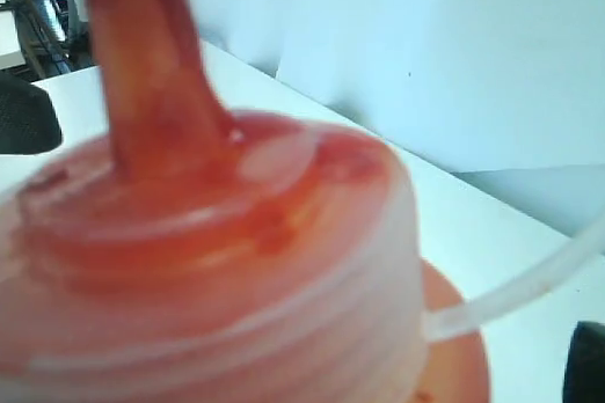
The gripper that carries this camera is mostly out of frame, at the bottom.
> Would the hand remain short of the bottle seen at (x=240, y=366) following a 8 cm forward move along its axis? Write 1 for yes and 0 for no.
1
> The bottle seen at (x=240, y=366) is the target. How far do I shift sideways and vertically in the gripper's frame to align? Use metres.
left 0.042, down 0.083
